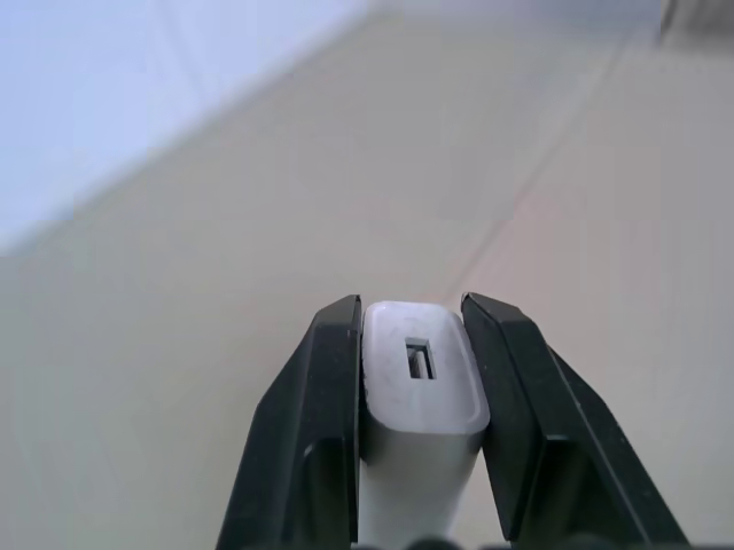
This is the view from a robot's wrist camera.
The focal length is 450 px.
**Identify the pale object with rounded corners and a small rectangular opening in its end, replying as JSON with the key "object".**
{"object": "white plastic charger or adapter with a slot"}

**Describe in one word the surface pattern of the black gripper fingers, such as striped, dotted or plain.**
Plain

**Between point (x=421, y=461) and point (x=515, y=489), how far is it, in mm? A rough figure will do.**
approximately 15 mm

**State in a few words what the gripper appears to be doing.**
Holding a small object above a surface

